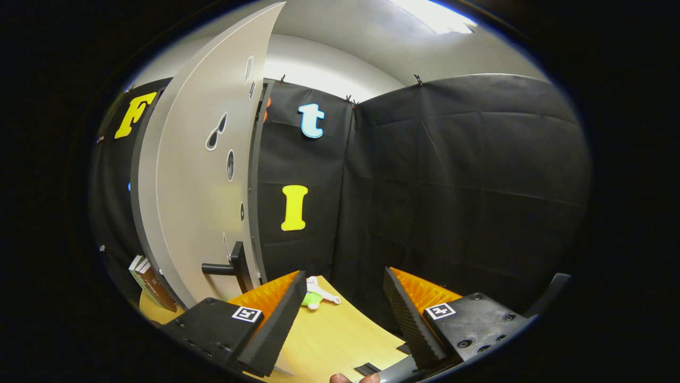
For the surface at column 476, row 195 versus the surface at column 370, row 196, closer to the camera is the surface at column 476, row 195.
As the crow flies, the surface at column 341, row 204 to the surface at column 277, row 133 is 0.591 meters.
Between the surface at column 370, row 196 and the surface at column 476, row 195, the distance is 0.561 meters.
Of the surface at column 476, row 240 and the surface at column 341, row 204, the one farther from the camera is the surface at column 341, row 204.
